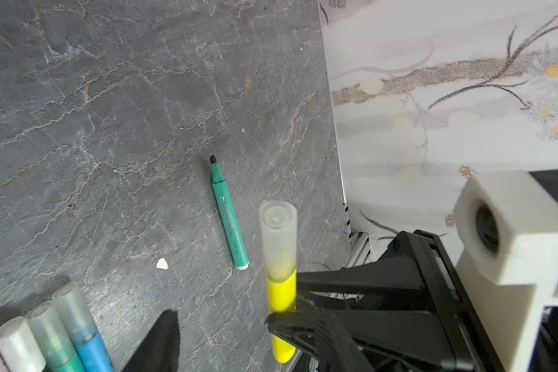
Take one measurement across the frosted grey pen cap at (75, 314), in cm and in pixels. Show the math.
Real size ≈ 3.8 cm
Edges: (62, 287), (89, 341)
Size in pixels = √((89 - 62)² + (341 - 287)²) = 60 px
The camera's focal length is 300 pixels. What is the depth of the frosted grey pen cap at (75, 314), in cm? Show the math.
Depth = focal length × real size / size in pixels = 300 × 3.8 / 60 = 19.0 cm
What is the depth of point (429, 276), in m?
0.16
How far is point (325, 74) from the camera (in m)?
0.55
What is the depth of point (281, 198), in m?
0.42
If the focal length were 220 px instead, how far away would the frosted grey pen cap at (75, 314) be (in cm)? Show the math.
Depth = focal length × real size / size in pixels = 220 × 3.8 / 60 = 13.9 cm
